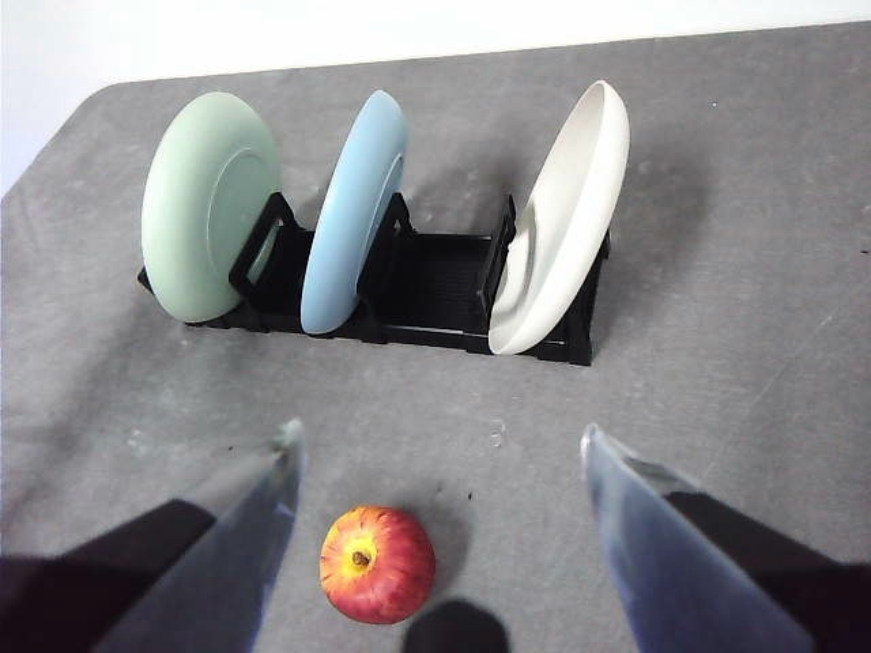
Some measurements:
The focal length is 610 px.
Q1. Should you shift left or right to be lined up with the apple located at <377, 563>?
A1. left

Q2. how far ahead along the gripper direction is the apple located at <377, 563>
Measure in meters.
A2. 0.18 meters

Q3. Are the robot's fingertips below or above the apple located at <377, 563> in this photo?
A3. above

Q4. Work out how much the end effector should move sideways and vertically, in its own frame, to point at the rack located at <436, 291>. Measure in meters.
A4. left 0.01 meters, down 0.10 meters

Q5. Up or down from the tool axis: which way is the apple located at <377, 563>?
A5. down

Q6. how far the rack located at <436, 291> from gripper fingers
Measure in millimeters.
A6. 417 millimeters

